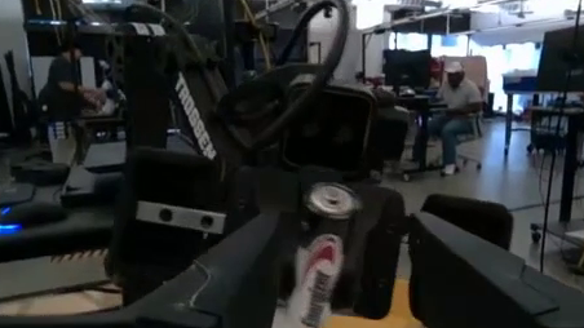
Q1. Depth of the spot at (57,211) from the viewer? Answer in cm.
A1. roughly 89.9 centimetres

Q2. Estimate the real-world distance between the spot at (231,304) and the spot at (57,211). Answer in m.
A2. roughly 0.971 metres

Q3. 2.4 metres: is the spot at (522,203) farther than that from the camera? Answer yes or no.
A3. yes

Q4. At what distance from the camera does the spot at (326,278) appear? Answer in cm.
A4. roughly 12.8 centimetres

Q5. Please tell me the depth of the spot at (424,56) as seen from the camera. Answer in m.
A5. roughly 4.974 metres

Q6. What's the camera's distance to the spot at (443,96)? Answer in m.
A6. roughly 4.910 metres

